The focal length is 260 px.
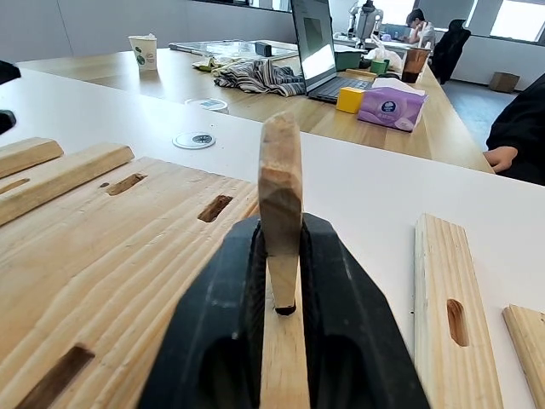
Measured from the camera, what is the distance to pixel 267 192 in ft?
0.251

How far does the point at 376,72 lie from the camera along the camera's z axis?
1.087 m

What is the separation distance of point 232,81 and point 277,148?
71.7cm

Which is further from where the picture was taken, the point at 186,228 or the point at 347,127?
the point at 347,127

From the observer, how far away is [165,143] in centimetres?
34.4

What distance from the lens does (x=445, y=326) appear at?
0.500 feet

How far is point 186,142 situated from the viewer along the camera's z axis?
35.3 centimetres

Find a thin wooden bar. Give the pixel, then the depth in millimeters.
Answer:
[282, 178], 75 millimeters

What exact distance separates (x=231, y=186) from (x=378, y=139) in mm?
351

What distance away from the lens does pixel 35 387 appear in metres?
0.100

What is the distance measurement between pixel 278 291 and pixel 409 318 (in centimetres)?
10.7

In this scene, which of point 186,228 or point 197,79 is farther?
point 197,79

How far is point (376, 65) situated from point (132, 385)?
128.0cm

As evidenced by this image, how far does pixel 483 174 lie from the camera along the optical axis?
35.3cm

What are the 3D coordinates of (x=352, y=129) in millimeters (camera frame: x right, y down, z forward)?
(145, -163, 507)

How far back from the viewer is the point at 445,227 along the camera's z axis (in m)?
0.222

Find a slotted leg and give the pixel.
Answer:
(447, 290)

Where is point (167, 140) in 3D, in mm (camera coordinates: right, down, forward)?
(-150, -99, 352)

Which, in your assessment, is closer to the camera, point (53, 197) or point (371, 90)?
point (53, 197)
